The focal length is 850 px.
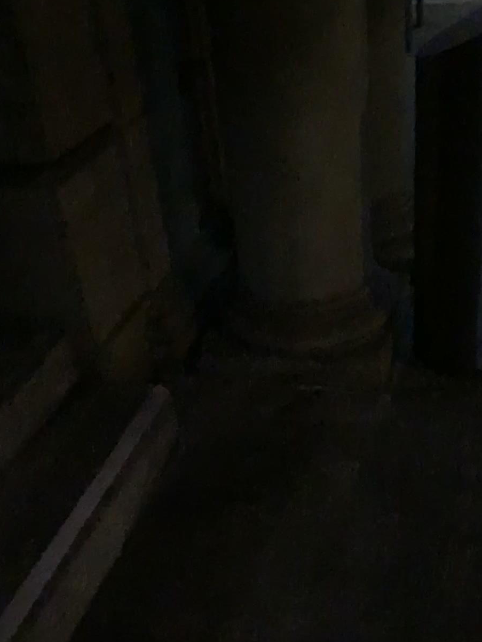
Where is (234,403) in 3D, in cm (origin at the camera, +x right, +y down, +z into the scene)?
(-2, 24, 247)

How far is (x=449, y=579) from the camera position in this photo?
1808mm

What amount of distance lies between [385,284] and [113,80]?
45.7 inches

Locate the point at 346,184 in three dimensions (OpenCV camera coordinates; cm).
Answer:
(29, -37, 233)

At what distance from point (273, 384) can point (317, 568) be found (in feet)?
2.48

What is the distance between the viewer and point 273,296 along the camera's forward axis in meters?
2.49

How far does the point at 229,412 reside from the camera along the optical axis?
2.44 m

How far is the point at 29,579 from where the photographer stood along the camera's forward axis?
5.68 feet

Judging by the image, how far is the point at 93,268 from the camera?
7.57 ft

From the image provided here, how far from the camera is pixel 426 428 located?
2.27 metres

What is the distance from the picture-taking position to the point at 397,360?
2542 mm

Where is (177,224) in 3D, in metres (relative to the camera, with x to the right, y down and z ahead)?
(-0.20, -0.31, 2.69)

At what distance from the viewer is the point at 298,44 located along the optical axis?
6.97 feet

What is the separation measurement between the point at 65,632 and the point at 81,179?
1135 mm

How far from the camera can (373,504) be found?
204cm
